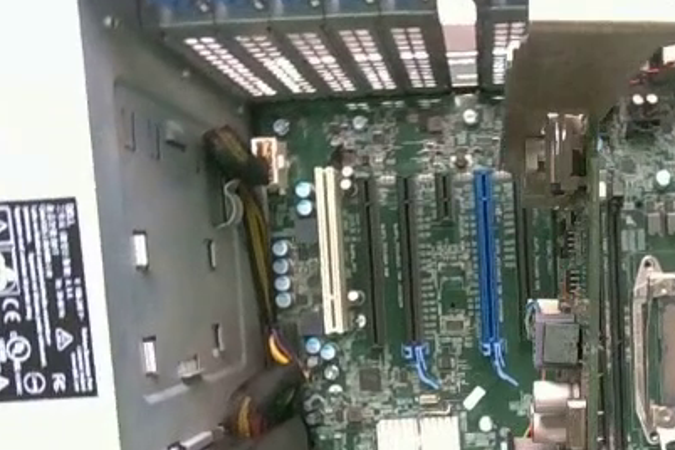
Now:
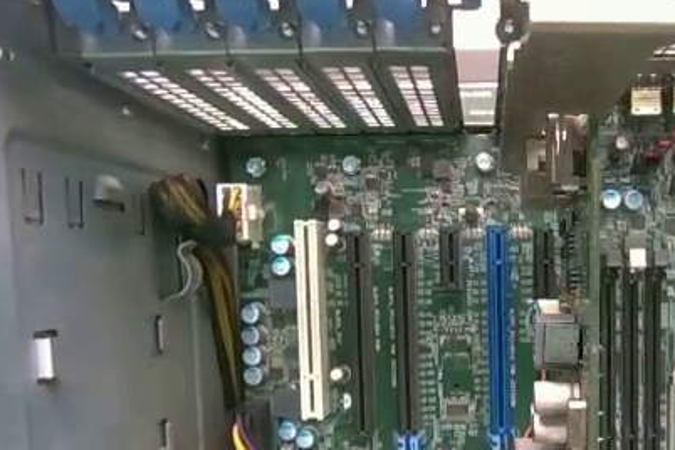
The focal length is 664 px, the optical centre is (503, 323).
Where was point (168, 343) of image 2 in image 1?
[219, 263]
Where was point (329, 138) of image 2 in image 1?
[341, 101]
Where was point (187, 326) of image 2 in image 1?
[231, 254]
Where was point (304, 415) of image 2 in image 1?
[327, 330]
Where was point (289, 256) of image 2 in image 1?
[311, 199]
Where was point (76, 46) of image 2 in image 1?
[156, 18]
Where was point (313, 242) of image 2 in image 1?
[330, 186]
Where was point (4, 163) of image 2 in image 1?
[112, 102]
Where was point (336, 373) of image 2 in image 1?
[353, 295]
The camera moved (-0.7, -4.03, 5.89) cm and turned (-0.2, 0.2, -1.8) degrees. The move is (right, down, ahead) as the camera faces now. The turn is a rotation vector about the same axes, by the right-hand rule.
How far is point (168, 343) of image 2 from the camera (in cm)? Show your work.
Match in image 1: (219, 263)
Lens distortion: small
With the camera's turn undone = (219, 263) rotated by (0.2, -0.2, 1.8) degrees = (218, 252)
Shift in y = 252 - 343 = -91 px
Pixels from centre = 252 - 323 = -71 px
Depth = (focal length · move down - pixels from centre · move ahead) / shift = (664 · (-4.03) - (-71) · 5.89) / (-91) = (-2675.92 - (-418.19)) / (-91) = -2257.73 / (-91) = 24.8 cm
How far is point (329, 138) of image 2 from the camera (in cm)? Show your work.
Match in image 1: (341, 101)
Lens distortion: small
With the camera's turn undone = (341, 101) rotated by (0.2, -0.2, 1.8) degrees = (345, 93)
Shift in y = 93 - 138 = -45 px
Pixels from centre = 93 - 323 = -230 px
Depth = (focal length · move down - pixels from centre · move ahead) / shift = (664 · (-4.03) - (-230) · 5.89) / (-45) = (-2675.92 - (-1354.7)) / (-45) = -1321.22 / (-45) = 29.4 cm
